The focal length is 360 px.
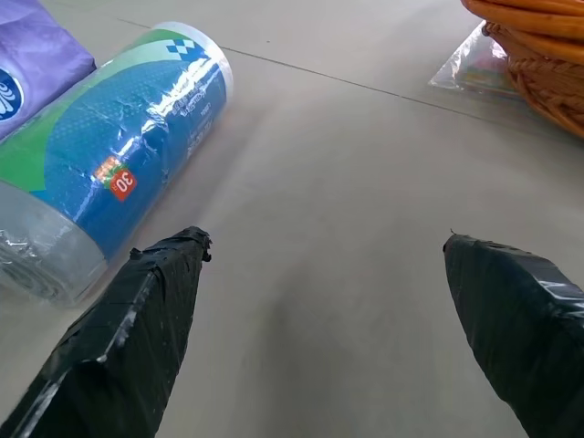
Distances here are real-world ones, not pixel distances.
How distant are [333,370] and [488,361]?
0.051m

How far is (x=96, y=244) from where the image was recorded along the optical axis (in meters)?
0.139

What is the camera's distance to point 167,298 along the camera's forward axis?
7.2 cm

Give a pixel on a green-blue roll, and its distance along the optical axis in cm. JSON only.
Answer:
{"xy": [119, 155], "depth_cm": 14.9}

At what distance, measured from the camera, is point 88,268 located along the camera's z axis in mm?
138

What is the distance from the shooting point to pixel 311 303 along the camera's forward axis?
138mm

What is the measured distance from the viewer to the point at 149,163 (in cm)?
16.0

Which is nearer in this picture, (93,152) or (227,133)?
(93,152)

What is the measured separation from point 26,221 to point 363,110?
19.4cm

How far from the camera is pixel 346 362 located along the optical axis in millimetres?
118

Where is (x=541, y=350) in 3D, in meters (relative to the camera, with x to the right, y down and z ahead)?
(0.044, 0.023, 0.062)

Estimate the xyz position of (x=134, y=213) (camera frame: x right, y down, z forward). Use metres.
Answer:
(-0.066, -0.002, 0.156)

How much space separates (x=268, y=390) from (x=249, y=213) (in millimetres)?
89

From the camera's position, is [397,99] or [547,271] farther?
[397,99]

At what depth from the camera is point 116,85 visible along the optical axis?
0.162m

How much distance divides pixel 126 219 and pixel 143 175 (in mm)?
21

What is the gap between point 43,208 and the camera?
0.124m

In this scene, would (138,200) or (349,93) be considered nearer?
(138,200)
